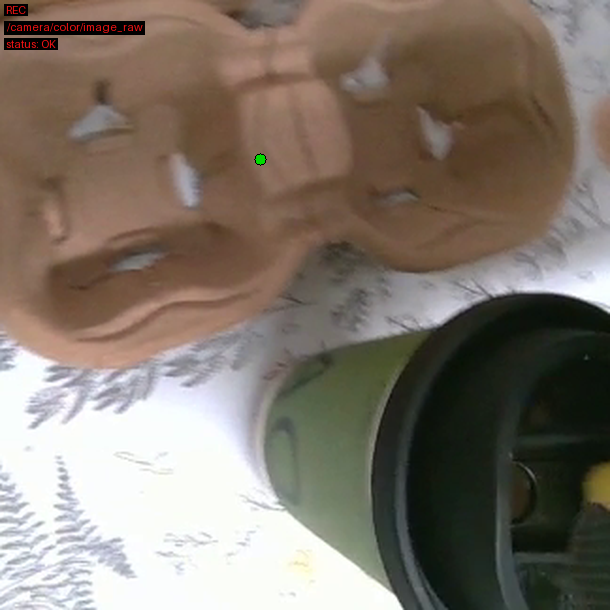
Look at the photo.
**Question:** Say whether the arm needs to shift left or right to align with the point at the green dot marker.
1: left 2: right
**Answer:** 2

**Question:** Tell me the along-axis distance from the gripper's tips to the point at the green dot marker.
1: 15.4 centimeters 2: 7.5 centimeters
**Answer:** 1

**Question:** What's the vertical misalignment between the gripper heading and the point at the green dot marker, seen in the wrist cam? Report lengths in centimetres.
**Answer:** 0.3 centimeters up

